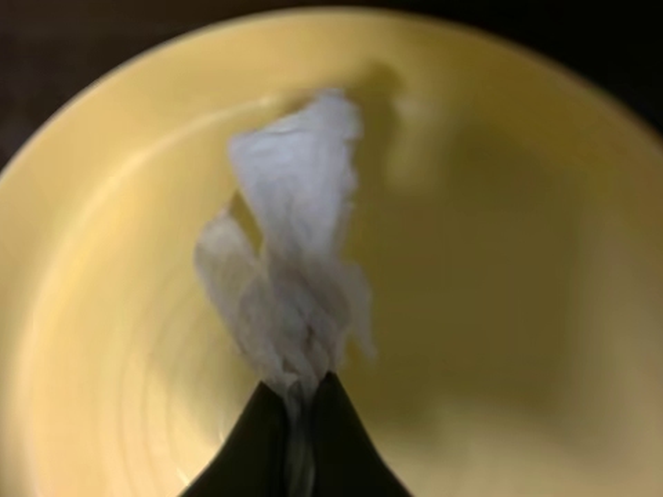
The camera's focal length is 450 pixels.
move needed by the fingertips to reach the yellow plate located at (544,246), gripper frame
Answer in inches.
2.4 in to the right / 1.0 in up / 1.1 in forward
